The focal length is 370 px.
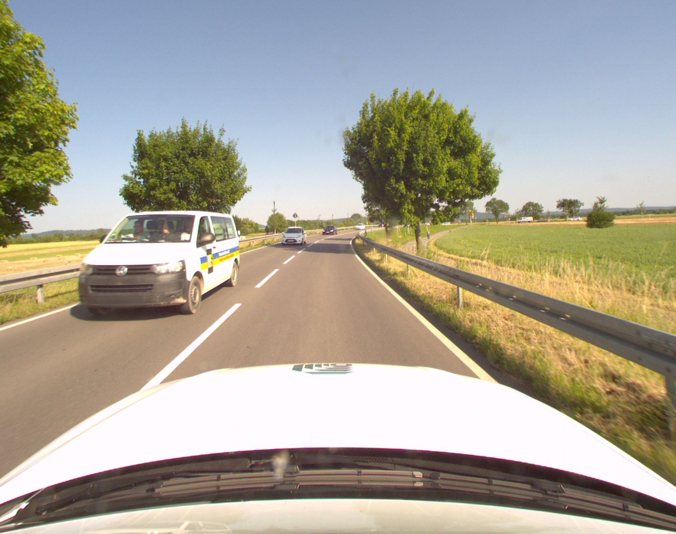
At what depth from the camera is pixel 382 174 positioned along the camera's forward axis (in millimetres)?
18744

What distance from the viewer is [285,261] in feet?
52.0

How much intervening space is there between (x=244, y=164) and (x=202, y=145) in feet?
12.3

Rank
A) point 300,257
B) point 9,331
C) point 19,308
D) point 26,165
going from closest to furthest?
point 9,331
point 19,308
point 26,165
point 300,257

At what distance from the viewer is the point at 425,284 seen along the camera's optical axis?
913cm

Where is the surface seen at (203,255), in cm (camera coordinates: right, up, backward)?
(-266, 23, -710)

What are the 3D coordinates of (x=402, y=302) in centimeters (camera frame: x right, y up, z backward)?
(127, -67, -747)

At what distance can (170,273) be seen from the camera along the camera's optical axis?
668 centimetres

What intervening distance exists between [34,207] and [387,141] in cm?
1436

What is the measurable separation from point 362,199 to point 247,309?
31.2m

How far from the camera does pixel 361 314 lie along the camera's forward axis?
646 cm

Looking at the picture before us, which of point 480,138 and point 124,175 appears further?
point 124,175

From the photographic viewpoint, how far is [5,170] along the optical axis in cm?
746

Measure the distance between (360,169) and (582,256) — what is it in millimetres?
15571

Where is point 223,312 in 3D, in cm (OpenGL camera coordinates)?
(-204, -79, -656)

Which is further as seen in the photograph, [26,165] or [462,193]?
[462,193]

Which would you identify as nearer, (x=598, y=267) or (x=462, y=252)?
(x=598, y=267)

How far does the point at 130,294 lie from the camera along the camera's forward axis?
7.38 m

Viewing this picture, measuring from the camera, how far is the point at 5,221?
9290 millimetres

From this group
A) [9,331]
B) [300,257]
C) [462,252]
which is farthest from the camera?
[462,252]

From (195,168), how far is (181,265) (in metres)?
15.4

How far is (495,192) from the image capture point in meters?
21.1

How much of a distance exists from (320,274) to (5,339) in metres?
7.99
